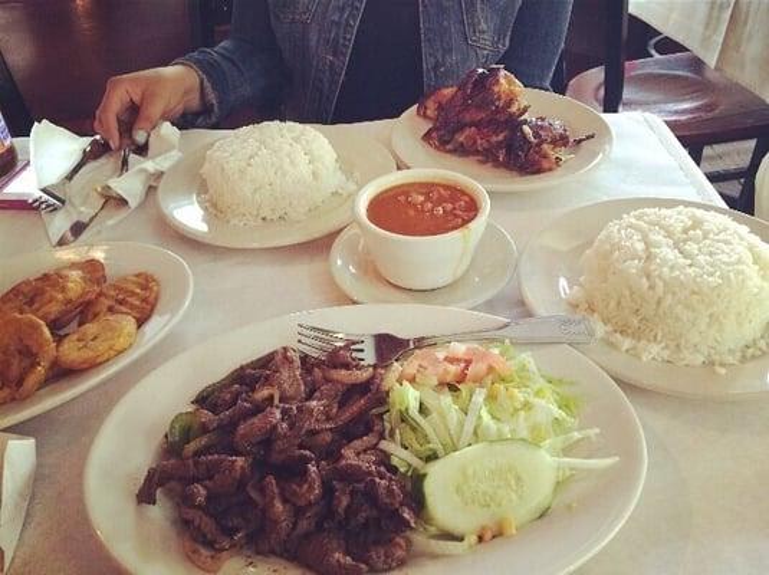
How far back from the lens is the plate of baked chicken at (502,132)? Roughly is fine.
111 centimeters
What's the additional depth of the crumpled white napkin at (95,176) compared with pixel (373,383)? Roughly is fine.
27 centimeters
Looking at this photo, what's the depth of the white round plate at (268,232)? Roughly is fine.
102 centimeters
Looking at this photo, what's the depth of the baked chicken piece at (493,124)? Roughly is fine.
111 centimeters
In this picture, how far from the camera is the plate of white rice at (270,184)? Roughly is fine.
104 centimeters
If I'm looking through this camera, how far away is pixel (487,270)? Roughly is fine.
96 centimeters
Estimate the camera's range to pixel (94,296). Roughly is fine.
92 centimeters
